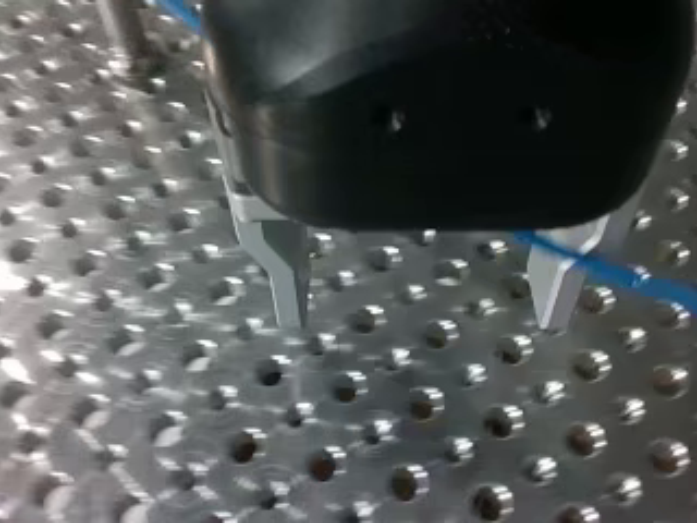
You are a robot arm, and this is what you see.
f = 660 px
From the viewpoint of this photo, the point at column 445, row 349 is 0.174 metres away.
Measured from the camera, the closer of the point at column 471, row 301 and the point at column 94, row 487 is the point at column 94, row 487.
Ranking the point at column 31, row 116 and the point at column 447, row 421 by depth, the farther comes out as the point at column 31, row 116.
The estimated depth of the point at column 626, row 301 from the camera is 0.180 metres.
